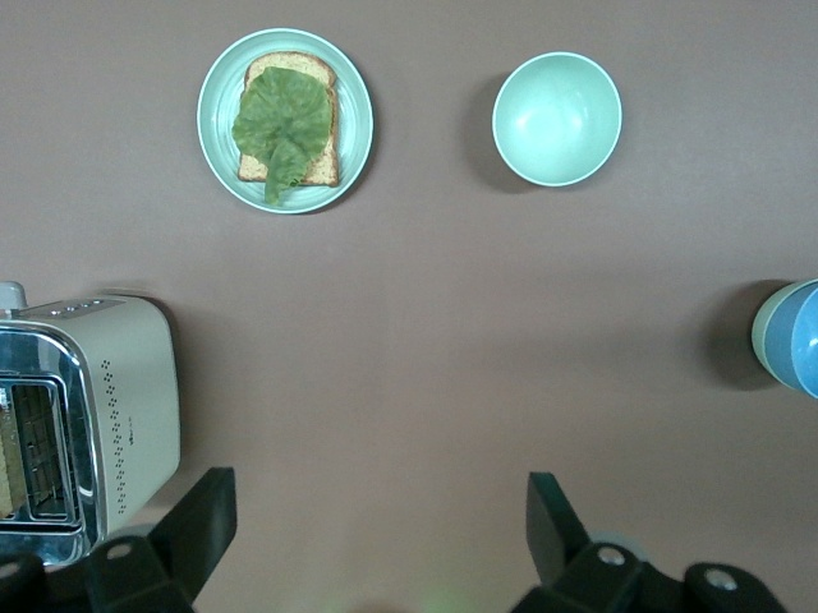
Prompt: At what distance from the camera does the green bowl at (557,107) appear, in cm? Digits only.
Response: 55.1

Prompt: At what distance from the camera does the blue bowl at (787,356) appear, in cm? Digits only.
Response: 52.4

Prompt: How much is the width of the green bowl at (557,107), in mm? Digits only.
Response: 135

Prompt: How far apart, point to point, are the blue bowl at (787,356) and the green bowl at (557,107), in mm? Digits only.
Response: 366

